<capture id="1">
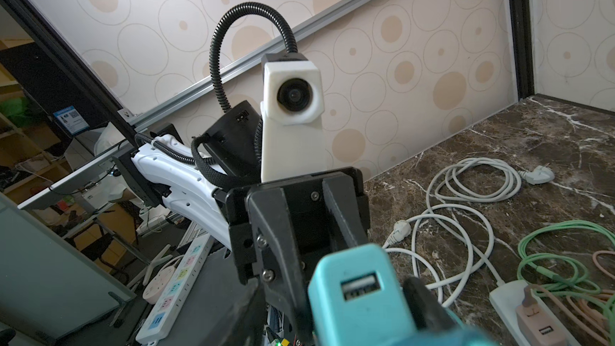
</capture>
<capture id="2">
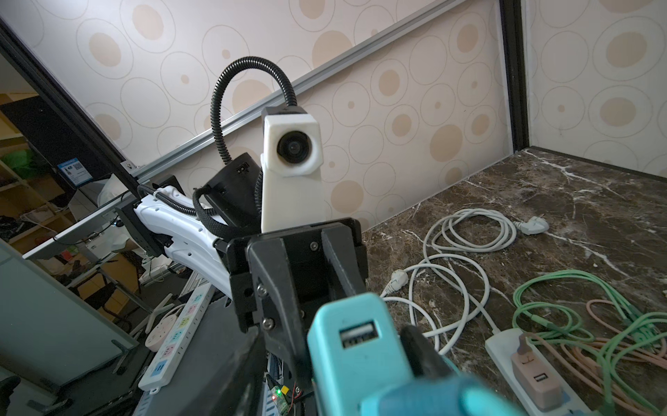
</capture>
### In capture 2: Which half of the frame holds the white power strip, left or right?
right

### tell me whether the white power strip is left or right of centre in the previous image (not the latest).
right

